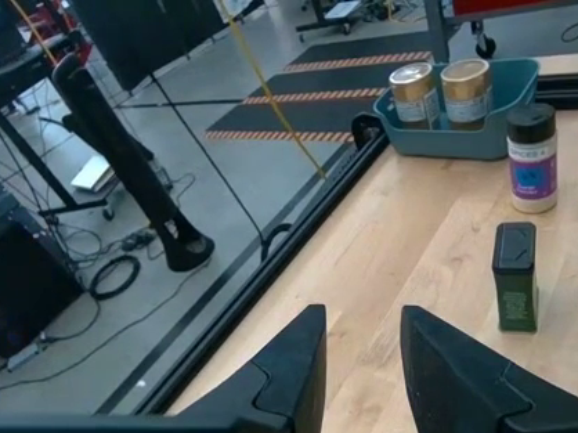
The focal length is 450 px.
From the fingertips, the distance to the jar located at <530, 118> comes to 40.6 centimeters.
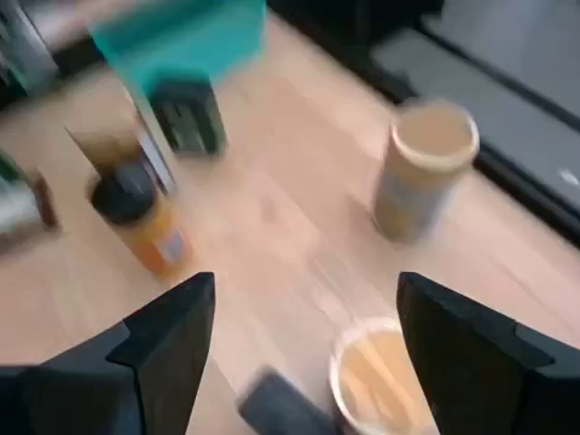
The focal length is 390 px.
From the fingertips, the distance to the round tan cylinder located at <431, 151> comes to 19.0 centimeters.
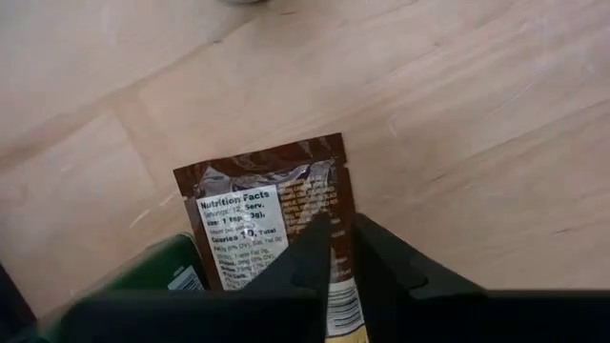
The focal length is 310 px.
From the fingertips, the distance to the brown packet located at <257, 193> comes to 5.0 centimeters.
